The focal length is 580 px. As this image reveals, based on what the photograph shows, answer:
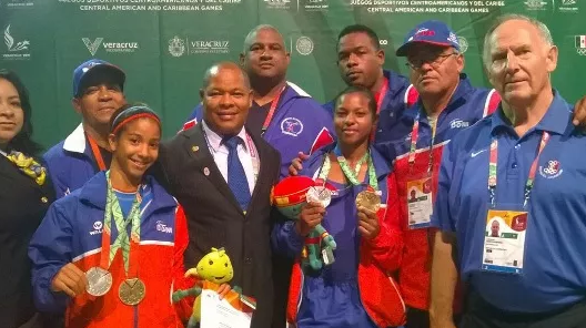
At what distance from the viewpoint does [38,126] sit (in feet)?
15.2

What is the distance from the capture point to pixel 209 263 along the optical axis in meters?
2.47

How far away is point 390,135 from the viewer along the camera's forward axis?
324cm

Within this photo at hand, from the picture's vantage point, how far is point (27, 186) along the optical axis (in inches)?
105

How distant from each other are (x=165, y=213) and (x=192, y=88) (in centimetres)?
243

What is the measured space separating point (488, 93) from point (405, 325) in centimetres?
128

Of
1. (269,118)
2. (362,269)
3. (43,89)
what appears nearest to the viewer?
(362,269)

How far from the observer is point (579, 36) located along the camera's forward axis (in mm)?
5214

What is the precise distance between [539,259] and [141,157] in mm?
1610

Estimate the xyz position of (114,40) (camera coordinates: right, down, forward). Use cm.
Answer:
(-144, -100, 466)

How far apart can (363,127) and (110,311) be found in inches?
58.6

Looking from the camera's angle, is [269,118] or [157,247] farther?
[269,118]

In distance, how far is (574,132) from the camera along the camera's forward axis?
85.6 inches

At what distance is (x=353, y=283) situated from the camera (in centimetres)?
287

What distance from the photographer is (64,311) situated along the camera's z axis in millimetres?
2476

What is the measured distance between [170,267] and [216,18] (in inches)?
110

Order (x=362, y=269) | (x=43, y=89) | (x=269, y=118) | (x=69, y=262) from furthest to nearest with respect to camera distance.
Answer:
1. (x=43, y=89)
2. (x=269, y=118)
3. (x=362, y=269)
4. (x=69, y=262)

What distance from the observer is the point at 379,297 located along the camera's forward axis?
9.33 ft

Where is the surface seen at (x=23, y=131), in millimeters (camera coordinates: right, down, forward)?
(-1344, -163, 2871)

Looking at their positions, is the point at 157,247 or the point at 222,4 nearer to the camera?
the point at 157,247

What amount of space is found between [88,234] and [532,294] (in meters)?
1.75

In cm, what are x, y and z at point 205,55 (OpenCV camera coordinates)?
(-72, -89, 479)

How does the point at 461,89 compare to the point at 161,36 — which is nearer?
the point at 461,89
